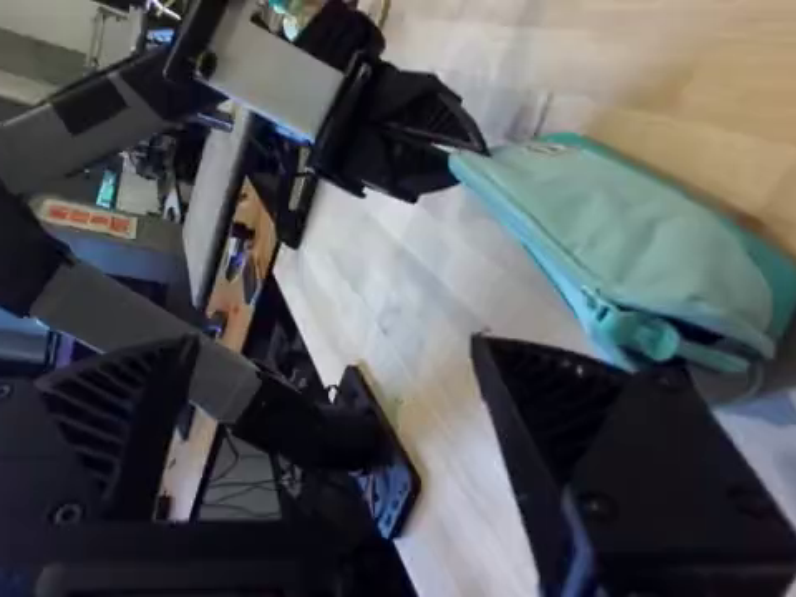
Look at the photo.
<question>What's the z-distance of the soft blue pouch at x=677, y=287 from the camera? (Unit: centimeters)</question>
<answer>approximately 24.5 cm</answer>
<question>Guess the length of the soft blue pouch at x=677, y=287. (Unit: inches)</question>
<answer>approximately 8.1 in</answer>
